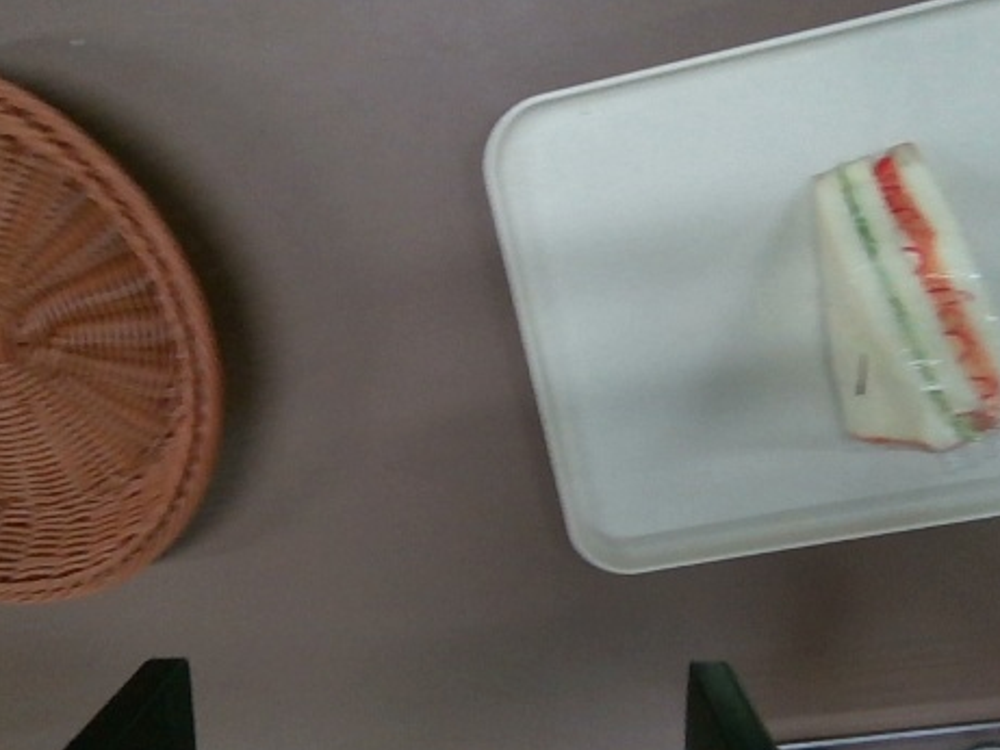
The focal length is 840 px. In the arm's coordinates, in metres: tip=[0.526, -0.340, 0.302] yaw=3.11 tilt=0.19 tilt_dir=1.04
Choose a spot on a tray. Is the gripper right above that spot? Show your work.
Tray: pixel (649, 198)
Going straight down, the gripper lands at: (533, 320)
Error right in the image ≈ 0.057 m
Error up in the image ≈ 0.063 m
Image right, in the arm's axes = (cos(yaw), sin(yaw)) = (cos(3.11), sin(3.11)) = (-1.000, 0.032)
Image up, in the arm's axes = (-sin(yaw), cos(yaw)) = (-0.032, -1.000)
Move = error right × image right + error up × image up = 0.057 × (-1.000, 0.032) + 0.063 × (-0.032, -1.000) = (-0.059, -0.061) m
Goal = tip + move = (0.526, -0.340) + (-0.059, -0.061) = (0.467, -0.401) m
Distance to move = √((-0.059)² + (-0.061)²) = 0.085 m
Lined up (within 0.02 m)? 0.085 ≥ 0.02, so no
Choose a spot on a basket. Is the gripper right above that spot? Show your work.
Basket: pixel (14, 360)
Going straight down, the gripper lands at: (533, 320)
Error right in the image ≈ -0.288 m
Error up in the image ≈ -0.024 m
Image right, in the arm's axes = (cos(yaw), sin(yaw)) = (cos(3.11), sin(3.11)) = (-1.000, 0.032)
Image up, in the arm's axes = (-sin(yaw), cos(yaw)) = (-0.032, -1.000)
Move = error right × image right + error up × image up = -0.288 × (-1.000, 0.032) + (-0.024) × (-0.032, -1.000) = (0.289, 0.015) m
Goal = tip + move = (0.526, -0.340) + (0.289, 0.015) = (0.815, -0.325) m
Distance to move = √(0.289² + 0.015²) = 0.289 m
Lined up (within 0.02 m)? 0.289 ≥ 0.02, so no
